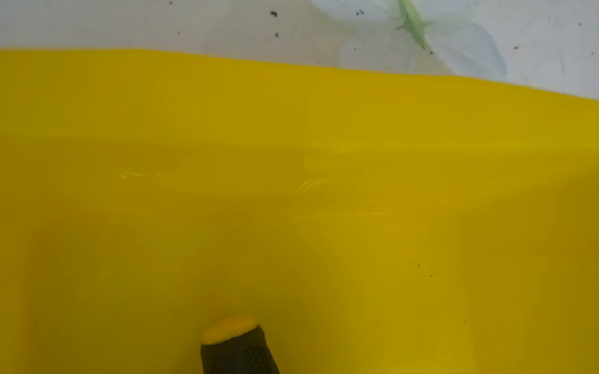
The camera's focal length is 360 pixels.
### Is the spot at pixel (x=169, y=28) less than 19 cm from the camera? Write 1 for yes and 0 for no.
1

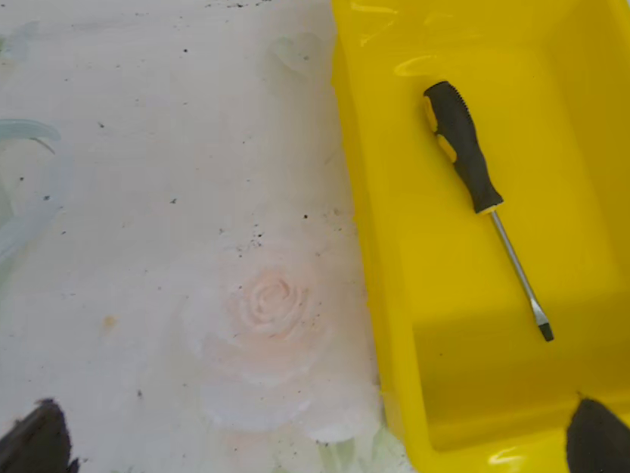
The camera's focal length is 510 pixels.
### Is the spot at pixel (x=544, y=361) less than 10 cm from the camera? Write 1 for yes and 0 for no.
0

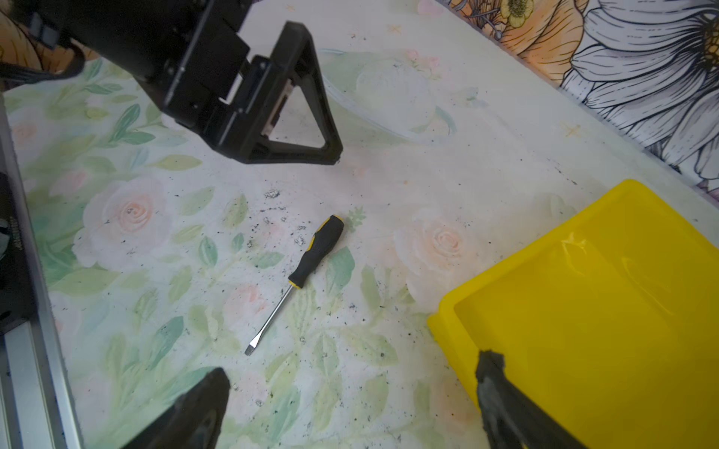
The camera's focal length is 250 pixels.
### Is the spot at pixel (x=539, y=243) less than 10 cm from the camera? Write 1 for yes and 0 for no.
0

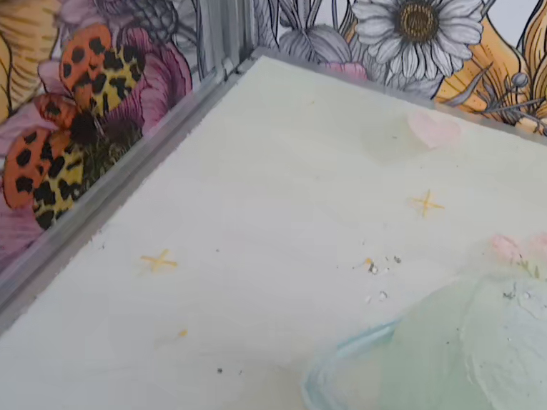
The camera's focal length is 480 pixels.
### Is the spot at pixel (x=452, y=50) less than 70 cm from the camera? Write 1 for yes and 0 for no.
1

